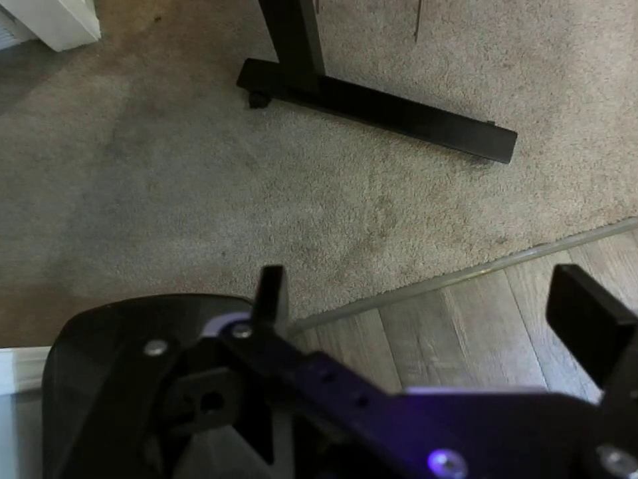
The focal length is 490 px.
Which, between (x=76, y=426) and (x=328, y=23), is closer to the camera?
(x=76, y=426)

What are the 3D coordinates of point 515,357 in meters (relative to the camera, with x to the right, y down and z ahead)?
(0.460, 0.277, 1.132)

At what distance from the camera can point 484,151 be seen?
1135mm

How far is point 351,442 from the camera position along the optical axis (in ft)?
0.254

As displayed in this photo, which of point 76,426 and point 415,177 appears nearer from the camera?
point 76,426

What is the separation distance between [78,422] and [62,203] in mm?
879

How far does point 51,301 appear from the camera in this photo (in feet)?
4.052

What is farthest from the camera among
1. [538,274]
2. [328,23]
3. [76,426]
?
[328,23]

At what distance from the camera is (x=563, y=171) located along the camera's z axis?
1.169 metres

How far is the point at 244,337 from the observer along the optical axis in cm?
11.3

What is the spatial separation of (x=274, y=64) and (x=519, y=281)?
2.635ft

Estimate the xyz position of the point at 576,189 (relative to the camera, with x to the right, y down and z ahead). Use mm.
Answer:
(619, -121, 1158)

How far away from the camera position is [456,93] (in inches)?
48.56

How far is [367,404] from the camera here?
0.085 m

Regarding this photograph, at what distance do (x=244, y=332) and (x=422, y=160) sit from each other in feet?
3.794

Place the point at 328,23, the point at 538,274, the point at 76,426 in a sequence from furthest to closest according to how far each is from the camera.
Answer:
the point at 328,23
the point at 538,274
the point at 76,426

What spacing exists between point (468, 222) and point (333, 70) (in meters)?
0.525

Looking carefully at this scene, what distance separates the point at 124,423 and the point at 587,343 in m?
0.121

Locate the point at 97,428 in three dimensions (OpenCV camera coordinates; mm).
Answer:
(-38, 33, 85)

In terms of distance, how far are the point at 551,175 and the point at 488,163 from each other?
15.3cm

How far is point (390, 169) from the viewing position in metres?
1.220

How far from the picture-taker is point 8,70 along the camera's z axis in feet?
4.505

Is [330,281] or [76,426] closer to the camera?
[76,426]
